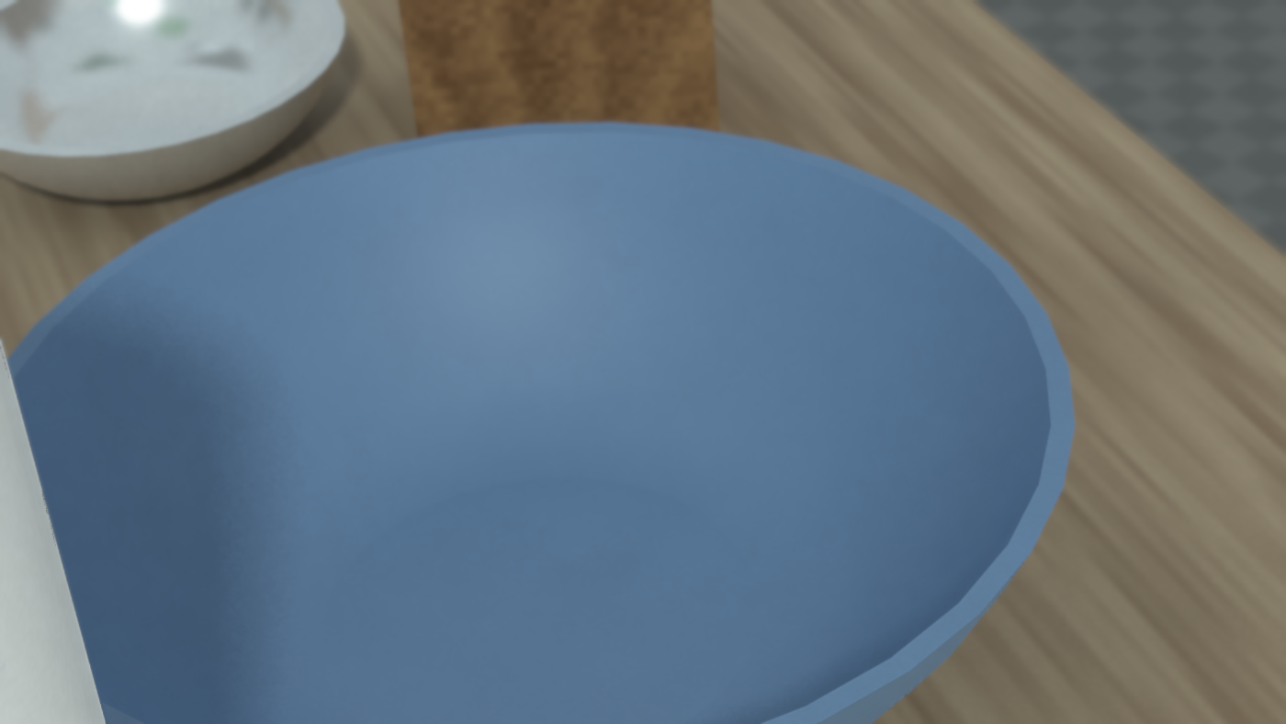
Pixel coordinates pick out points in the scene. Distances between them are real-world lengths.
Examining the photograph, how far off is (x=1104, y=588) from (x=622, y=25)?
0.463 feet

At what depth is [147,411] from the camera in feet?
1.156

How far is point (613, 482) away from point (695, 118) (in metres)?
0.098

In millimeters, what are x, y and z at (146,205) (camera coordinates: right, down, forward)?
(-92, -29, 449)

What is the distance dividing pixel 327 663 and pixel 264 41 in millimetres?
178

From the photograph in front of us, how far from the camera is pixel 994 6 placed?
72.36 inches

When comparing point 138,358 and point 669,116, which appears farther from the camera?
point 669,116

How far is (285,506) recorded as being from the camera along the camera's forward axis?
1.179 feet

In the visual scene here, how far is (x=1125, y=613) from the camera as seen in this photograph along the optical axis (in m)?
0.339

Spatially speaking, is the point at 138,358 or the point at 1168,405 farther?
the point at 1168,405

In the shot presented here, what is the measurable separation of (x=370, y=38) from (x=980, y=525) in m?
0.224

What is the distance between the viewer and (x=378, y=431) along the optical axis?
0.371 metres

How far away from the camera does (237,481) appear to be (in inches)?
14.07

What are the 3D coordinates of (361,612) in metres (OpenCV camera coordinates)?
(-0.040, 0.036, 0.345)

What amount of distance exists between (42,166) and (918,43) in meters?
0.170

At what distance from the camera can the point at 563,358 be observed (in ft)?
1.238

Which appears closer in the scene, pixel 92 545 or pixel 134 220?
pixel 92 545

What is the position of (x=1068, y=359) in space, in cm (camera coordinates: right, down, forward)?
(6.8, 0.0, 38.9)

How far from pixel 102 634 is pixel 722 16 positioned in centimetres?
22.3

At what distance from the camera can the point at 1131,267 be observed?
0.409 meters

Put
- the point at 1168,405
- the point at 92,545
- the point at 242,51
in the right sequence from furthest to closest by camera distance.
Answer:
the point at 242,51 > the point at 1168,405 > the point at 92,545

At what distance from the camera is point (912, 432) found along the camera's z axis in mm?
344

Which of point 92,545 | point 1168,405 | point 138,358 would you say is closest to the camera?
point 92,545
